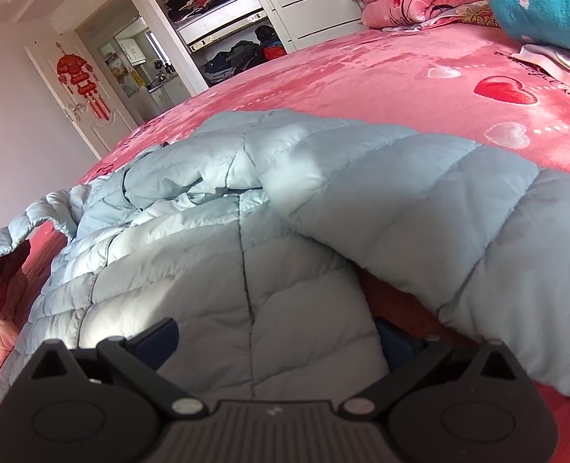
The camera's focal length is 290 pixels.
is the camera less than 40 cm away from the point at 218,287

Yes

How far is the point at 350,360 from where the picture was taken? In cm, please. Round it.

About 11 cm

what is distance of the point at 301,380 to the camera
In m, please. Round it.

About 0.11 m

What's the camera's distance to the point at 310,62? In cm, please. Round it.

About 66 cm

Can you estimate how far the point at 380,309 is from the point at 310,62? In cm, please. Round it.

About 70 cm

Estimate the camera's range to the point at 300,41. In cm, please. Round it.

About 186 cm

